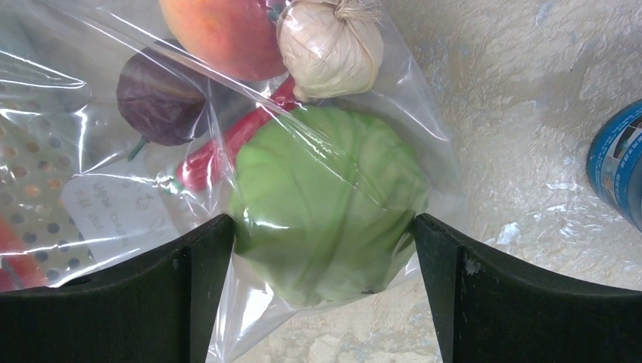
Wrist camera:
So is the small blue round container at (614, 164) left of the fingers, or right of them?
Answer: right
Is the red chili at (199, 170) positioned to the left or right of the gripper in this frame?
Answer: left
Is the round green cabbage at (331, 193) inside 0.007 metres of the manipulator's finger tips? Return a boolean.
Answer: False
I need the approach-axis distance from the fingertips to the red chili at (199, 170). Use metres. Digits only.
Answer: 0.067
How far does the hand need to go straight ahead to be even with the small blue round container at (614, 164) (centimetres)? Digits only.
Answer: 1.4
